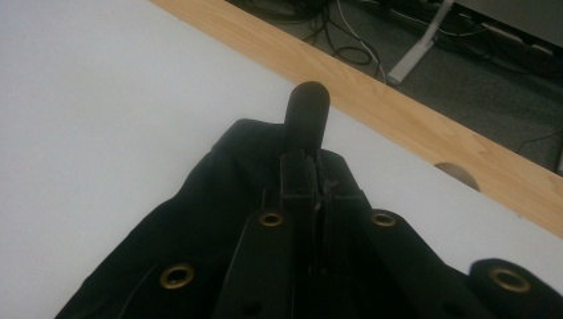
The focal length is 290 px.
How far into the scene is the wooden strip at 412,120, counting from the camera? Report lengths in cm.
I'd say 32.2 cm.
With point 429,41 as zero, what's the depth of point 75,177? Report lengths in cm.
Estimated -122.9 cm.
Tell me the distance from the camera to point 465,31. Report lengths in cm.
I'd estimate 155.1 cm.
